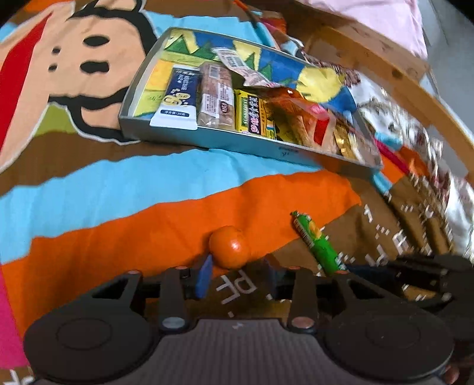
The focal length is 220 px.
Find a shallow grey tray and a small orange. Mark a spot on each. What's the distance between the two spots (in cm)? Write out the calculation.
Shallow grey tray: at (207, 142), depth ≈ 22.2 cm
Small orange: at (230, 247), depth ≈ 14.9 cm
Offset across the image ≈ 9.8 cm
Depth offset = 22.2 - 14.9 = 7.3 cm
Total distance = √(offset across the image² + depth offset²) = √(9.8² + 7.3²) = 12.2 cm
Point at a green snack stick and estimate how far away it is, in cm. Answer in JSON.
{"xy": [315, 244], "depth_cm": 18.7}
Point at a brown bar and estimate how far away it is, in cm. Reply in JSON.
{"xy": [216, 98], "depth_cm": 23.0}
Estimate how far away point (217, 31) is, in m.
0.320
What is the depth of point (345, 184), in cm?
26.0
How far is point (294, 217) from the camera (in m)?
0.205
